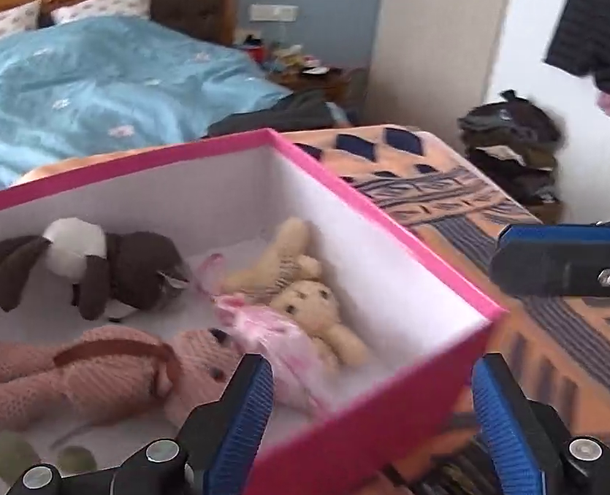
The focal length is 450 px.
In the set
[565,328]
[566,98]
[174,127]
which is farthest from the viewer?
[566,98]

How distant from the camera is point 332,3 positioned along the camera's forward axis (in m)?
2.123

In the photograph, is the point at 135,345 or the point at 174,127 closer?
the point at 135,345

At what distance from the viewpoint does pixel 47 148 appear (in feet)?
2.515

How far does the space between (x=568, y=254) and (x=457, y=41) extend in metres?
2.017

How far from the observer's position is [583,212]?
1.453 meters

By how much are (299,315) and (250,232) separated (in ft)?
0.405

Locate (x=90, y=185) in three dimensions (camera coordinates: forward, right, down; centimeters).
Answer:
(29.2, -15.3, -4.3)

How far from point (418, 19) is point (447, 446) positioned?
2.192 metres

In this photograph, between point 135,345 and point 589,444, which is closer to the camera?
point 589,444

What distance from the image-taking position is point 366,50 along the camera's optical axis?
236.1 centimetres

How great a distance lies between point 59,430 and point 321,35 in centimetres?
235.0

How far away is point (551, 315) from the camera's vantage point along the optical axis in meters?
0.356

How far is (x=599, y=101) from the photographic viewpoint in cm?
125.8

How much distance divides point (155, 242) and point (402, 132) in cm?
43.9

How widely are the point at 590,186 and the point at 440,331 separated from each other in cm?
152.2

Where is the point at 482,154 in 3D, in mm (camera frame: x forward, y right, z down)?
(1552, 650, -349)

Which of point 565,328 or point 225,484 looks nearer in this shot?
point 225,484

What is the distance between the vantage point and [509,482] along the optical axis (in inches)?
2.92

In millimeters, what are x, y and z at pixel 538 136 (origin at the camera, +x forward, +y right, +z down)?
(1427, 828, -405)

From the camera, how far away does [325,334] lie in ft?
0.982

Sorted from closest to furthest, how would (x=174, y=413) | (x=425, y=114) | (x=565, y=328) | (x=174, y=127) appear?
(x=174, y=413), (x=565, y=328), (x=174, y=127), (x=425, y=114)

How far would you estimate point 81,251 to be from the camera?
0.896 ft
